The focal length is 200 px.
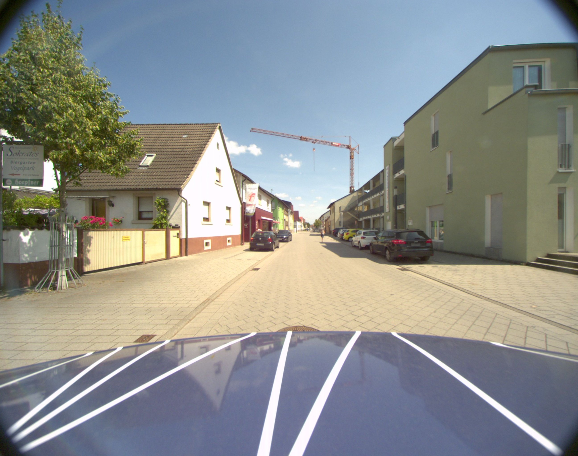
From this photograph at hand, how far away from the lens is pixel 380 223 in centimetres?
2837

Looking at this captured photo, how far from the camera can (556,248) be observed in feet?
23.9

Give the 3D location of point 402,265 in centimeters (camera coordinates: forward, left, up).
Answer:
(873, -482, -150)

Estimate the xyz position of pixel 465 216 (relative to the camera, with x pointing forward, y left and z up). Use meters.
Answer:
(10.34, -8.92, 0.69)

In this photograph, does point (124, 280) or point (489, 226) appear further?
point (489, 226)

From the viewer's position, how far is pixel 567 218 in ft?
24.2

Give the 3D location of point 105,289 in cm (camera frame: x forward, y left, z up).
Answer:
(562, 510, -164)

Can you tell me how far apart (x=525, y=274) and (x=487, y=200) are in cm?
370

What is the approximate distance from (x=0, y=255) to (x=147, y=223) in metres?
5.53

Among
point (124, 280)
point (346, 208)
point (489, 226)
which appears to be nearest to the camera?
point (124, 280)

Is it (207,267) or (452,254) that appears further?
(452,254)

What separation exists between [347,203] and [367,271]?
37800 millimetres

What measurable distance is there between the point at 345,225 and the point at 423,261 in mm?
32122

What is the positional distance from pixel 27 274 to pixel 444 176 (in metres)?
17.6

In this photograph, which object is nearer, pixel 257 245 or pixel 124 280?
pixel 124 280

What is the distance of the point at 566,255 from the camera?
7.37 meters

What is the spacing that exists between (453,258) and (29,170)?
1587 cm

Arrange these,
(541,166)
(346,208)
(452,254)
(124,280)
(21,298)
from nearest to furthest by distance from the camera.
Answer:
(21,298), (124,280), (541,166), (452,254), (346,208)

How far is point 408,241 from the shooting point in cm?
858

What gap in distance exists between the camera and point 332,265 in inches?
361

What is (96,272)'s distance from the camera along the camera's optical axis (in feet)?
22.2

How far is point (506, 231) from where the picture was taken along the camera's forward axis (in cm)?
813

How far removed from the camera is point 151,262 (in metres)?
8.88
